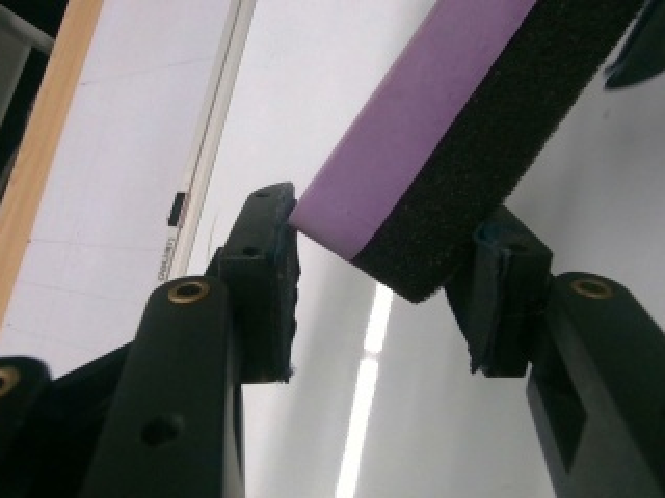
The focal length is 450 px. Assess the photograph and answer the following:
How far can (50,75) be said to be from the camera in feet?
1.304

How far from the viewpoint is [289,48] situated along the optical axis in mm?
227

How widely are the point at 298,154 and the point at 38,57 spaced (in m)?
1.588

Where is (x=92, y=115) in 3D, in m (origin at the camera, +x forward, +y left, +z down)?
(0.315, 0.167, -0.094)

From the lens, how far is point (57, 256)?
293mm

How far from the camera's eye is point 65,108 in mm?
366

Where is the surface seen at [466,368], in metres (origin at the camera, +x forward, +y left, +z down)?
(0.150, -0.045, 0.040)

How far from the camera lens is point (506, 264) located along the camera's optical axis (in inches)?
2.52

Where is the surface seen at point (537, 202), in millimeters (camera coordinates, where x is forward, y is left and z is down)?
(152, -70, -16)

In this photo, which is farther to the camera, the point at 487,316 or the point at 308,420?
the point at 308,420

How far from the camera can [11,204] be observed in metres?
0.366

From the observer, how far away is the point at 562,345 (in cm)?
6.0

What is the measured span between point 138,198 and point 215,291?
226 mm

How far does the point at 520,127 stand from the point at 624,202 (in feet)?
0.320

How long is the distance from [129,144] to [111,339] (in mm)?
122

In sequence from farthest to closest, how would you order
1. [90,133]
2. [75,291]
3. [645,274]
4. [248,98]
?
[90,133] → [75,291] → [248,98] → [645,274]

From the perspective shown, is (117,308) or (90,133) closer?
(117,308)

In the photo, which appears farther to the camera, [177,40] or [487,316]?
[177,40]

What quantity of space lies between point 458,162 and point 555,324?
0.089ft

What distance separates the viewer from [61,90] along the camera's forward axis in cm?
37.9

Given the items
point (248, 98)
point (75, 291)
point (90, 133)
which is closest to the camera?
point (248, 98)

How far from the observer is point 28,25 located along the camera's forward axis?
1326 mm

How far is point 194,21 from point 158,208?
0.126 m
